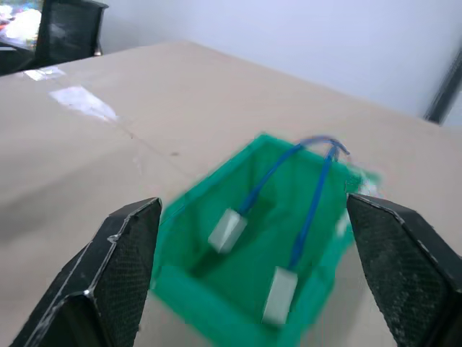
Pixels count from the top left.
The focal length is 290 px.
The length of the small white block at <232, 224> is about 3.4 centimeters.
